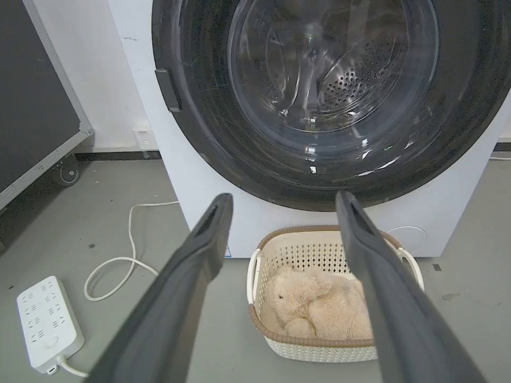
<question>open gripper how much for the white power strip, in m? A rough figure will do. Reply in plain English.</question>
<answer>I'd estimate 0.11 metres.</answer>
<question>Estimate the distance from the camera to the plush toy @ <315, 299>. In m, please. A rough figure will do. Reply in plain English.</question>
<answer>I'd say 0.49 metres.</answer>
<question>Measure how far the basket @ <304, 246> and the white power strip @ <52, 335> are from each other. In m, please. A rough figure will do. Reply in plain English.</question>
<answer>The distance is about 0.58 metres.</answer>
